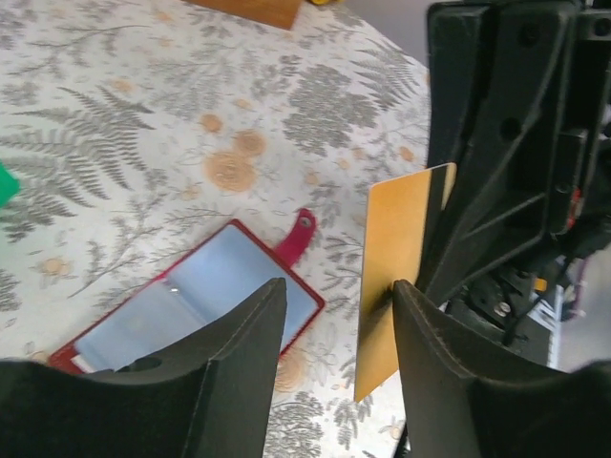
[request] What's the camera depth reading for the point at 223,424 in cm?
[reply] ~7.5 centimeters
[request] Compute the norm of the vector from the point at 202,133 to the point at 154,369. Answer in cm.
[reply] ~34.1 centimeters
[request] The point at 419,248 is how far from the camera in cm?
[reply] ~15.3 centimeters
